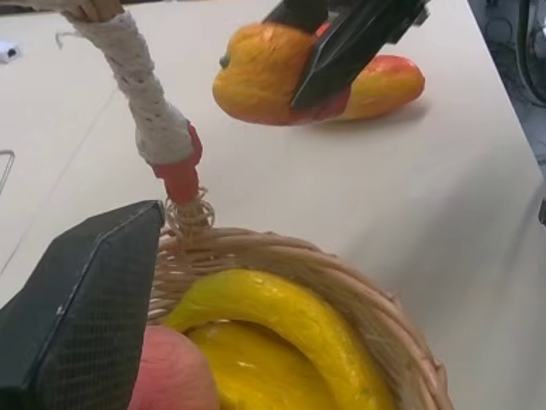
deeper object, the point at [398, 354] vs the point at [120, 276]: The point at [398, 354]
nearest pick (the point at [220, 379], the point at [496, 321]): The point at [220, 379]
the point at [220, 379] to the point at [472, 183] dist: 10.1 inches
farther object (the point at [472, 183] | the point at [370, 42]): The point at [472, 183]
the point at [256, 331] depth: 11.4 inches
